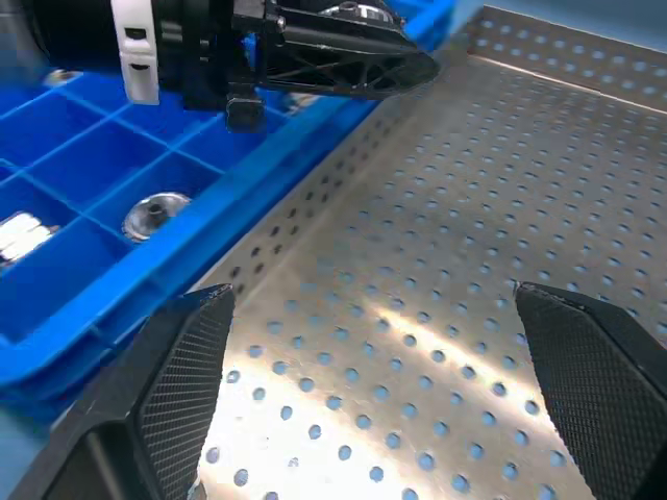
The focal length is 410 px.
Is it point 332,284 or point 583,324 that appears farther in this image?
point 332,284

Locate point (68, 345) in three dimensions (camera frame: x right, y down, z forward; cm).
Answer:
(-9.9, 3.7, 15.4)

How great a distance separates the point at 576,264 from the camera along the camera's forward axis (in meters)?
0.28

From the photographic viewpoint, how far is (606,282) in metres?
0.27

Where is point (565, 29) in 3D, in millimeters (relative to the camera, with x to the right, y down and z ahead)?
(221, -205, 380)

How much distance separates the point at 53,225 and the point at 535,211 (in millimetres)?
327

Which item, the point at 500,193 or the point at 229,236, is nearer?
the point at 229,236

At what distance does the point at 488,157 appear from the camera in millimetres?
341

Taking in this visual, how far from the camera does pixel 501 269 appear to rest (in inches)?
10.79

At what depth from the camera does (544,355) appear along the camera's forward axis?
90 mm

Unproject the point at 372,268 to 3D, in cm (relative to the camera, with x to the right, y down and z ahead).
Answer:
(2.9, 1.3, 27.1)

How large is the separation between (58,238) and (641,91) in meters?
0.48

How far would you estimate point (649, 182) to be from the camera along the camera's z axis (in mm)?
325

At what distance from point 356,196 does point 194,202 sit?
14.0 cm

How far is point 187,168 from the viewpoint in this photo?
24.8cm

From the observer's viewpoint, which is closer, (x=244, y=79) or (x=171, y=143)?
(x=244, y=79)

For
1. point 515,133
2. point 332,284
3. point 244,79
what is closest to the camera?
point 244,79

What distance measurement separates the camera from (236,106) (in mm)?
154

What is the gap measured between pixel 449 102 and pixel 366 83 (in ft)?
0.79

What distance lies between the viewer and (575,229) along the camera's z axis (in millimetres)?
296

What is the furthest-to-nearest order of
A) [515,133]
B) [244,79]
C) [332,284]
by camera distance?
[515,133]
[332,284]
[244,79]

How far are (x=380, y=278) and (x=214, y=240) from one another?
112 mm

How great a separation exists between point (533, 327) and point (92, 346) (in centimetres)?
16.4
